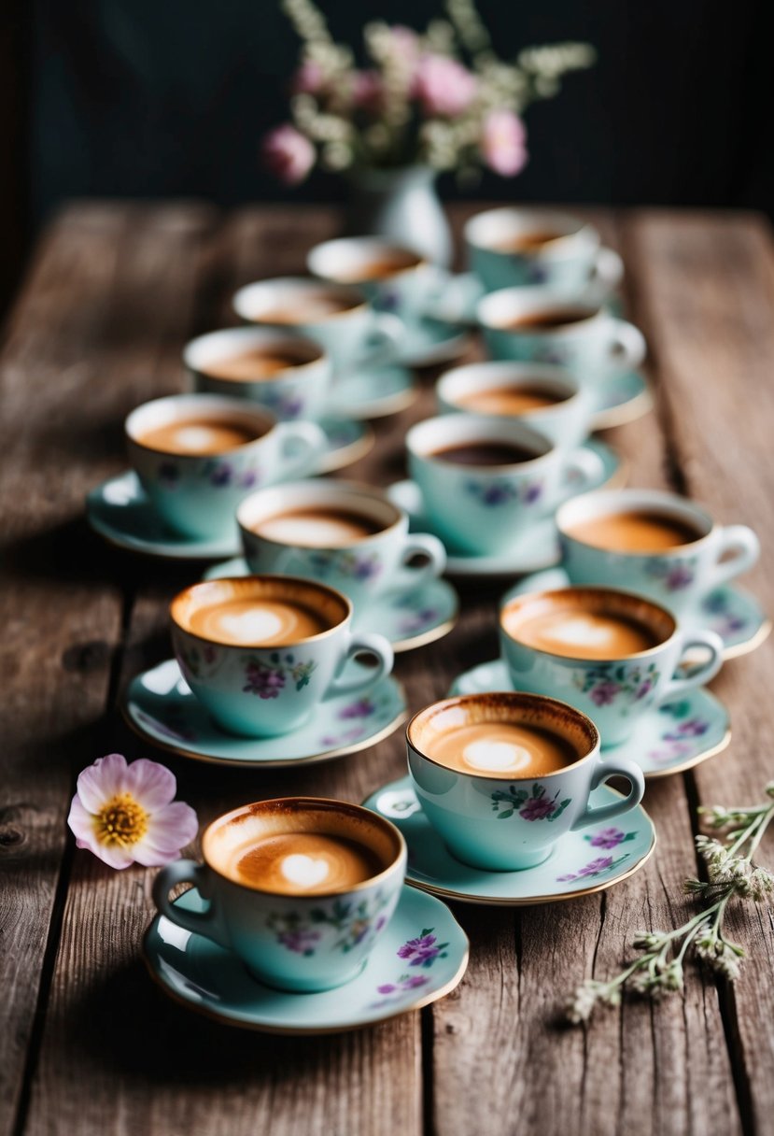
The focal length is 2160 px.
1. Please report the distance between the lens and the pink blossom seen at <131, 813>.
941 mm
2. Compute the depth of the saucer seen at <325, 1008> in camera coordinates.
834 mm
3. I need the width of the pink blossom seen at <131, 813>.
49 mm
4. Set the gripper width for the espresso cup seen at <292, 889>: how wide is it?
74 mm
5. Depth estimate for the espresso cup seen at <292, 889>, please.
836 mm
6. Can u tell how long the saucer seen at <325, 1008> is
122 mm
